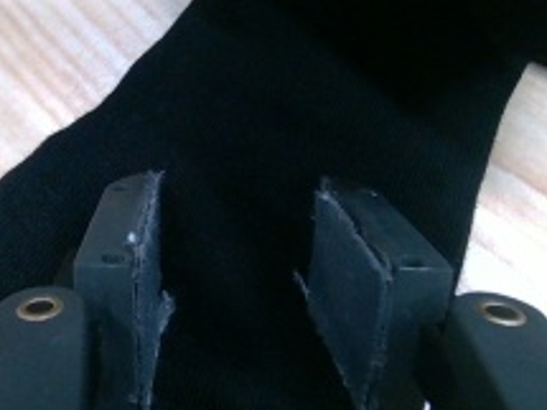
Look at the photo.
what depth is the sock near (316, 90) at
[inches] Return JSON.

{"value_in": 4.9}

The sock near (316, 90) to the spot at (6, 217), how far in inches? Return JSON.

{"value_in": 2.8}

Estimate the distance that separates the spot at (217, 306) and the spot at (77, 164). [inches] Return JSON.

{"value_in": 1.6}

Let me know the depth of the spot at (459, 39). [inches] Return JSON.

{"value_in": 5.8}

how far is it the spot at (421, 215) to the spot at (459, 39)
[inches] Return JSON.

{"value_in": 2.3}

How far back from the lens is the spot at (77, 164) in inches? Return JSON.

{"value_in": 4.1}

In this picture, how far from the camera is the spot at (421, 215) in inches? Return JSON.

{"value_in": 4.3}

